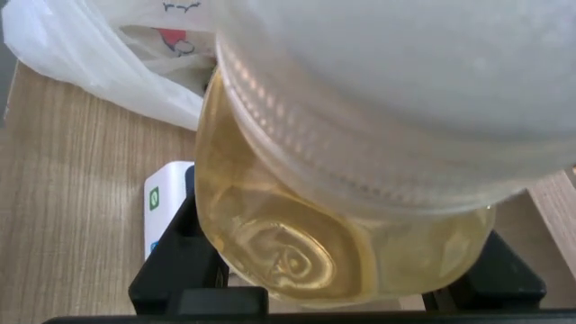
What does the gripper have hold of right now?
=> It is holding a clear amber bottle or jar with a white top.
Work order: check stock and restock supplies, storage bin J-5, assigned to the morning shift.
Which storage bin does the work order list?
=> The work order lists storage bin J-5.
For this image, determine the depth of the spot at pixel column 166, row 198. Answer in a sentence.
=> I'd say 8.2 inches.
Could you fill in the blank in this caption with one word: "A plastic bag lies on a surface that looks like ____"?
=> Wood
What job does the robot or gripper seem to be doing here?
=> It seems to be picking up or moving a container over a wooden surface.
